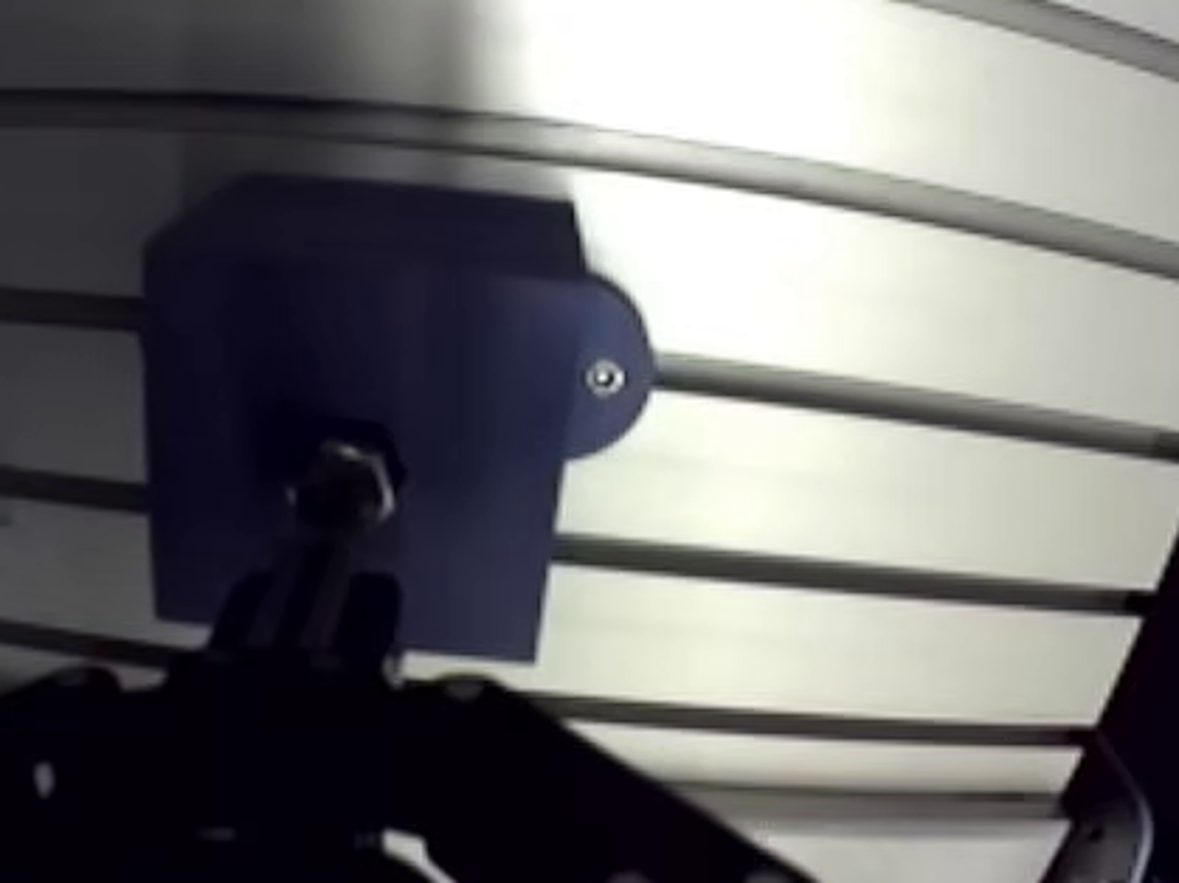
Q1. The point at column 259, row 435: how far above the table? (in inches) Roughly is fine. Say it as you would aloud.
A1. three inches

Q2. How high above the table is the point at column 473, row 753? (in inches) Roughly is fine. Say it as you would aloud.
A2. five inches

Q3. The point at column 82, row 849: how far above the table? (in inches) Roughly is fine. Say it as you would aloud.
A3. seven inches

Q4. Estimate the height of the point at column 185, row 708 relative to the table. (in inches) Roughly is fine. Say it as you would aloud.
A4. six inches

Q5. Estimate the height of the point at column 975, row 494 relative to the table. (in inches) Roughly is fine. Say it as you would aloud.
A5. zero inches

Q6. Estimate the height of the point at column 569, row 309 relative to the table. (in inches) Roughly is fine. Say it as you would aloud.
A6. three inches

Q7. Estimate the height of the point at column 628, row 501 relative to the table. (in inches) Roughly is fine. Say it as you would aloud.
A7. zero inches

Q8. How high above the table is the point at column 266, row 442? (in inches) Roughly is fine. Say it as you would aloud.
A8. three inches

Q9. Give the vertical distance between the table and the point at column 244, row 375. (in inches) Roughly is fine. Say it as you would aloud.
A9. three inches

